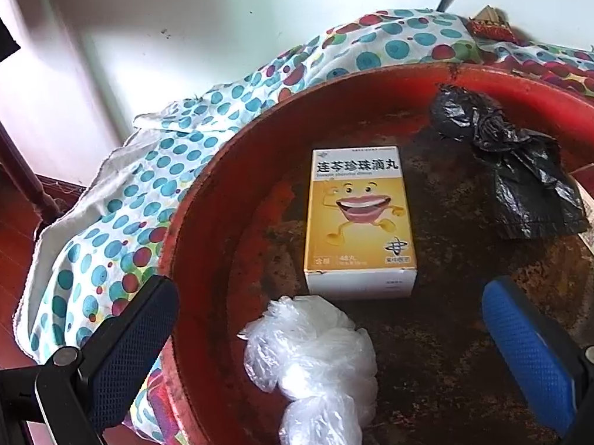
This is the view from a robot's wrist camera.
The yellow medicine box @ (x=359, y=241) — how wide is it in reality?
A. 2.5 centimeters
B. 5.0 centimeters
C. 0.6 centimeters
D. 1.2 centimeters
B. 5.0 centimeters
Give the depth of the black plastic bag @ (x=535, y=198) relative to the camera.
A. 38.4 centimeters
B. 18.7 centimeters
B. 18.7 centimeters
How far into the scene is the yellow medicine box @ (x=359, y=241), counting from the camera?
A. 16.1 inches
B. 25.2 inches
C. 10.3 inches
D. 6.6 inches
D. 6.6 inches
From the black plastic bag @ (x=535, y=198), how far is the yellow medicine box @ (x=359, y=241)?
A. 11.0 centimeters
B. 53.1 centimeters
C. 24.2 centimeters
A. 11.0 centimeters
